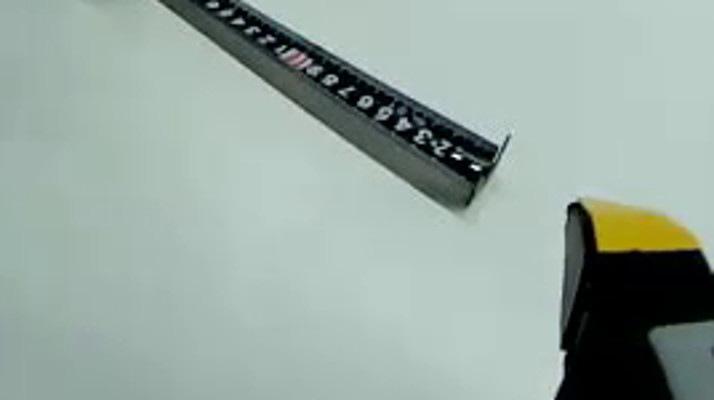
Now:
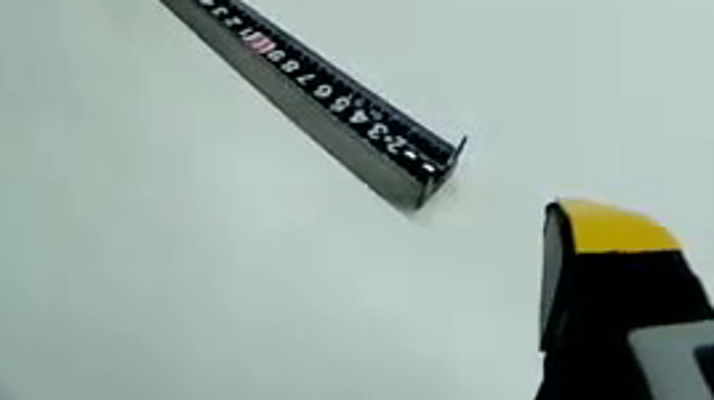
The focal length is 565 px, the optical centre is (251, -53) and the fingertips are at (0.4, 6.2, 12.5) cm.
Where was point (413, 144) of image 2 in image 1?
[459, 146]
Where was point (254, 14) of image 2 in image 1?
[287, 32]
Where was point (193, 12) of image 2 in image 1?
[223, 31]
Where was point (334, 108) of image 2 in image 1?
[378, 117]
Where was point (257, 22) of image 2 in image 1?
[291, 39]
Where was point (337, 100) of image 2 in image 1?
[379, 109]
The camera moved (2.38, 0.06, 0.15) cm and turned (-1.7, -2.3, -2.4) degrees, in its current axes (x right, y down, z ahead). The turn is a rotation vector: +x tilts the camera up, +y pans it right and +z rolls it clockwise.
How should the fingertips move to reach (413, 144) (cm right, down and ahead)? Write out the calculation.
Same point in image 1: (459, 146)
Lens distortion: too large to triangulate
Estimated depth ~ 19.8 cm
Right of the camera ~ 6.1 cm
Down from the camera ~ 7.4 cm
From the fingertips = (right, down, depth) - fingertips = (6.1, 7.4, 19.8) - (0.4, 6.2, 12.5) = (5.7, 1.2, 7.3) cm
Would closing now pinch that exact spot? no
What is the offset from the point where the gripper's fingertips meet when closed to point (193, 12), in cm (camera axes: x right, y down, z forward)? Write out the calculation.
Same point in image 1: (223, 31)
Lens distortion: small
Without the rotation = (223, 31) rotated by (1.7, 2.3, 2.4) degrees = (243, 13)
Disparity in x = 243 - 193 = 50 px
Pixels from centre = 243 - 251 = -8 px
Depth = (focal length * move right - pixels from centre * move ahead) / disparity = (565 * 2.38 - (-8) * 0.15) / 50 = (1344.7 - (-1.2)) / 50 = 1345.9 / 50 = 26.9 cm
Right of the camera = (x - centre x) * depth / focal length = (193 - 251) * 26.9 / 565 = -2.8 cm
Down from the camera = (y - centre y) * depth / focal length = (12 - (-53)) * 26.9 / 565 = 3.1 cm
From the fingertips = (right, down, depth) - fingertips = (-2.8, 3.1, 26.9) - (0.4, 6.2, 12.5) = (-3.2, -3.1, 14.4) cm
Would closing now pinch that exact spot? no
